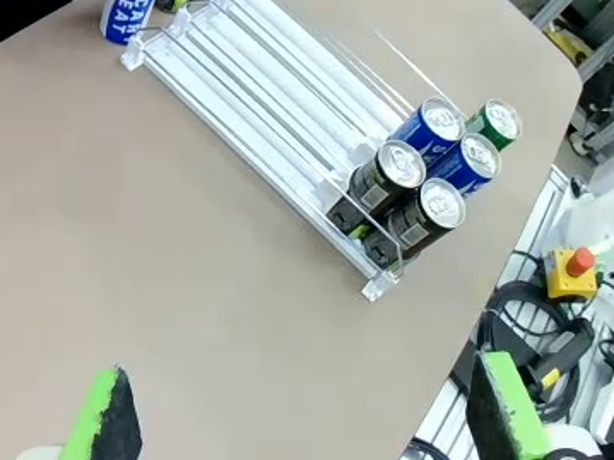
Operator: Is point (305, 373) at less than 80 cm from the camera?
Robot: yes
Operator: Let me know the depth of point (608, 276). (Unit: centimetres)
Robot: around 101.1 cm
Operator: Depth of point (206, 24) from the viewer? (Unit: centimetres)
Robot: around 70.6 cm
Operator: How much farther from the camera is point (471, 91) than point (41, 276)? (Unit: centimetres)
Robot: around 37.2 cm
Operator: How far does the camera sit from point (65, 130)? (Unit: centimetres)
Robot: around 57.8 cm
